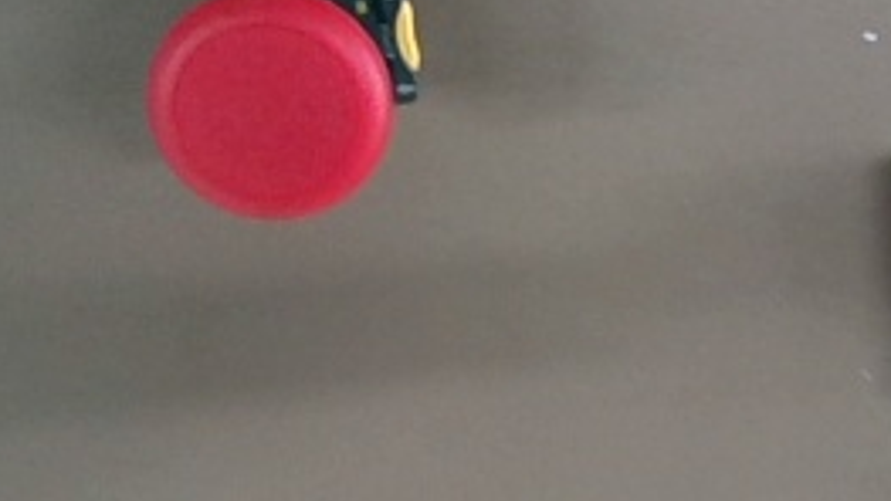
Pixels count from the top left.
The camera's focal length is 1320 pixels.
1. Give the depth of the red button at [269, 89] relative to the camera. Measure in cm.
20.6
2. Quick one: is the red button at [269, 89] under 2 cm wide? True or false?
False.
